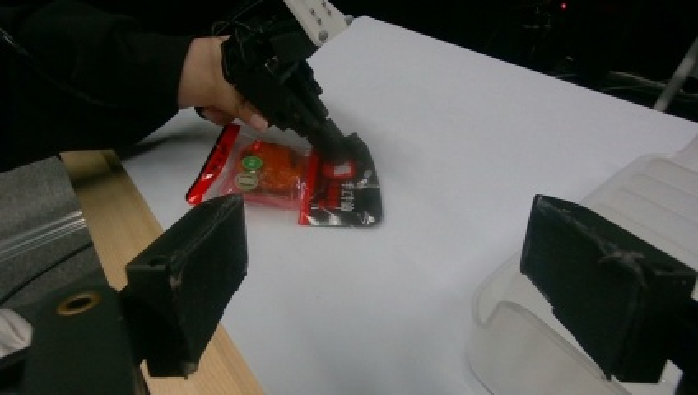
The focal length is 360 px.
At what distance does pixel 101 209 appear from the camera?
1.087 ft

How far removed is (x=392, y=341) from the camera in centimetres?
21.7

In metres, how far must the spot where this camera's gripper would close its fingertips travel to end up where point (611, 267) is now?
0.061

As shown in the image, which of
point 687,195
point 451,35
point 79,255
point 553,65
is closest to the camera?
point 687,195

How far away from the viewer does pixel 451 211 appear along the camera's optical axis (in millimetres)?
298

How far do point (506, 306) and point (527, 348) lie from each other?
1.9 cm

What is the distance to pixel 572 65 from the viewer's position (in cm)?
183.0

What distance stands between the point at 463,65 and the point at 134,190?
44.9 centimetres

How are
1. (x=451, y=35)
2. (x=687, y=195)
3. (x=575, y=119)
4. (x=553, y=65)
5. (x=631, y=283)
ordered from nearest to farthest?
(x=631, y=283), (x=687, y=195), (x=575, y=119), (x=451, y=35), (x=553, y=65)

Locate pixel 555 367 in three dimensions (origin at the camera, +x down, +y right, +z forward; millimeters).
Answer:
(64, 77, 132)

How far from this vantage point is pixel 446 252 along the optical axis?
0.266 meters

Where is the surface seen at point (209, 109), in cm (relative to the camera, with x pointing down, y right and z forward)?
(-7.8, -12.3, 31.6)

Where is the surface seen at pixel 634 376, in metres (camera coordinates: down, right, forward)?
(0.033, 0.053, 0.066)

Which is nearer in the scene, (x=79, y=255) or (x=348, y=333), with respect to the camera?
(x=348, y=333)

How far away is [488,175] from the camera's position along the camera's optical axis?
13.04 inches

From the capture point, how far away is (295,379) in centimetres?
20.2

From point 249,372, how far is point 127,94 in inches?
9.60

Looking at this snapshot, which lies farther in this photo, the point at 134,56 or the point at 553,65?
the point at 553,65

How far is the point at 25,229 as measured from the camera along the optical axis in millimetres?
1154

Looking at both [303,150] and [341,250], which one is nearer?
[341,250]

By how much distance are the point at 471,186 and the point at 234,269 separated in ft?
0.895

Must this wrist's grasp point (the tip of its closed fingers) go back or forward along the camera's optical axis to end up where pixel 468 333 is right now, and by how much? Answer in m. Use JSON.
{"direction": "forward", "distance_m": 0.107}

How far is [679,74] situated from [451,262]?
1.617 m

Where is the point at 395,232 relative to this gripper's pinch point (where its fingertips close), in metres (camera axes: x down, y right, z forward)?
(0.022, 0.029, 0.170)

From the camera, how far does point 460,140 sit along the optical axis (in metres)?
0.375

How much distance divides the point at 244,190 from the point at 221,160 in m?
0.040

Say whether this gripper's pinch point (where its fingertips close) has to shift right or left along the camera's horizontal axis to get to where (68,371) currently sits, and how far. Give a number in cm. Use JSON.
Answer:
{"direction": "left", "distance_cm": 4.5}
